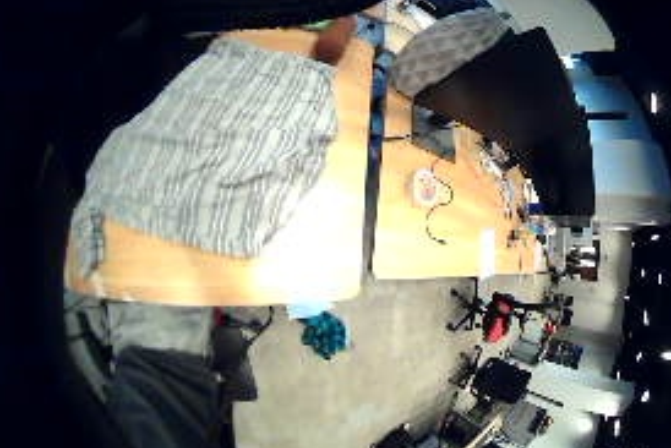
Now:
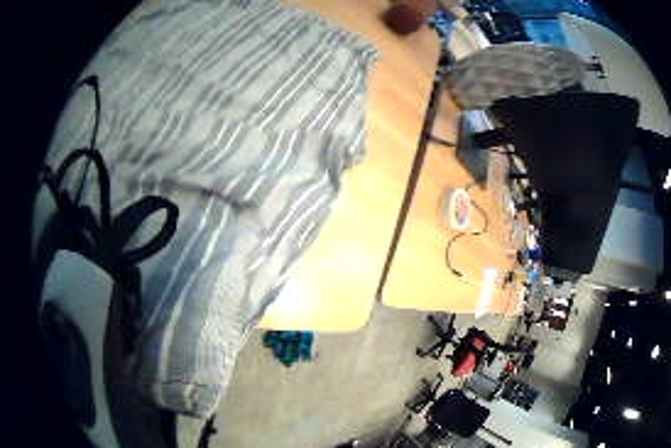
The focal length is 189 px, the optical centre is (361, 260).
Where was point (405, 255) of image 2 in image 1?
[384, 236]
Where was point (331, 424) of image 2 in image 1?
[380, 411]
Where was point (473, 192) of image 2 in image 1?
[441, 167]
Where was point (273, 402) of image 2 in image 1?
[321, 396]
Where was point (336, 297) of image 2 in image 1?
[331, 273]
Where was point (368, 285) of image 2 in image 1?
[352, 261]
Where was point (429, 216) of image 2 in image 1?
[398, 200]
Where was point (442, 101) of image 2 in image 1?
[388, 101]
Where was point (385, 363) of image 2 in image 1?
[419, 342]
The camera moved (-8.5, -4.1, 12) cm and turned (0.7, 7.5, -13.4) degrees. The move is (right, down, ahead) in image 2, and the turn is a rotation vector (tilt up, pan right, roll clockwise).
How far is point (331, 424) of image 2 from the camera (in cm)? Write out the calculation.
Match in image 1: (380, 411)
Lens distortion: too large to triangulate
Depth ≈ 126.0 cm
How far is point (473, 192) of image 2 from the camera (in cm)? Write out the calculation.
Match in image 1: (441, 167)
Lens distortion: too large to triangulate
Depth ≈ 53.5 cm
